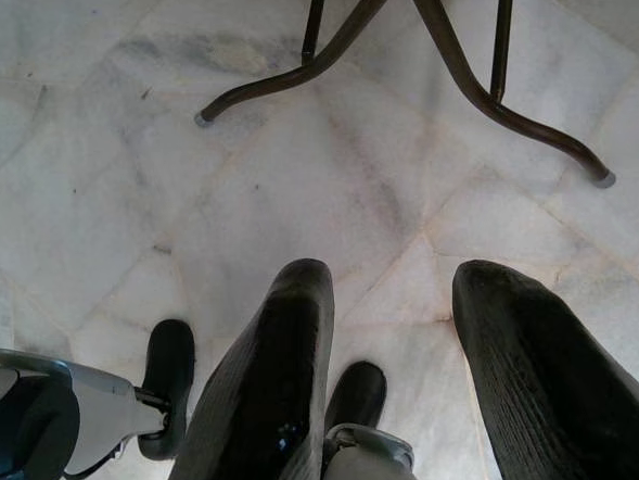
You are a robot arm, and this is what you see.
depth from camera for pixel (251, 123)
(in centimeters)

72.9 centimeters

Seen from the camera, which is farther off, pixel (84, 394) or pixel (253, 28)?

Pixel (253, 28)

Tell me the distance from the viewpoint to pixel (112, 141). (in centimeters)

75.5 centimeters

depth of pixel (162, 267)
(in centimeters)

69.8 centimeters

